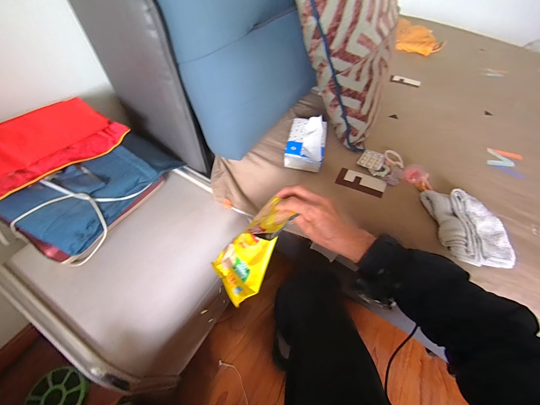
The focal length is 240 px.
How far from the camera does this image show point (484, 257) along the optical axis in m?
0.475

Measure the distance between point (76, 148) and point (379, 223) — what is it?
673mm

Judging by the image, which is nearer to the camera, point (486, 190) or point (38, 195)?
point (38, 195)

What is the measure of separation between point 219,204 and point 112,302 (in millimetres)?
299

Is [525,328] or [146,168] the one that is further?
[146,168]

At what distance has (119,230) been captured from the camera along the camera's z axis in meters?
0.552

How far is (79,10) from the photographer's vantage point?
0.478m

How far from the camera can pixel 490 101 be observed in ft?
3.435

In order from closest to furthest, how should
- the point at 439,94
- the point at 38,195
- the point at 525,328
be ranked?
the point at 525,328, the point at 38,195, the point at 439,94

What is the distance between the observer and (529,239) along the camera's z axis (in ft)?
1.709

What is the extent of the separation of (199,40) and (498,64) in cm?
129.0

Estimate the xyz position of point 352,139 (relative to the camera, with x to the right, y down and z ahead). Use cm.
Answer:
(22.4, -16.9, 64.1)

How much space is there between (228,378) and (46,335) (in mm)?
547

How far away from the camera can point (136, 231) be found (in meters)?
0.561

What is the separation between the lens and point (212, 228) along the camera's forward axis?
59.3 cm

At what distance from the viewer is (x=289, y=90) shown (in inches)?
23.46

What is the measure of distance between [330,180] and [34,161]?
601mm

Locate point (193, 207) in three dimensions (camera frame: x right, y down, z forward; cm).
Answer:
(-19.7, 1.3, 61.3)

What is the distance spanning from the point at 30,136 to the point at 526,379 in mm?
842

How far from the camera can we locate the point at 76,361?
405mm

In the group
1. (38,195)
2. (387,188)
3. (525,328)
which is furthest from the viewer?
(387,188)

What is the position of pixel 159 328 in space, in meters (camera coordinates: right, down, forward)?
(-0.224, 0.257, 0.480)

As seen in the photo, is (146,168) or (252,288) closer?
(252,288)
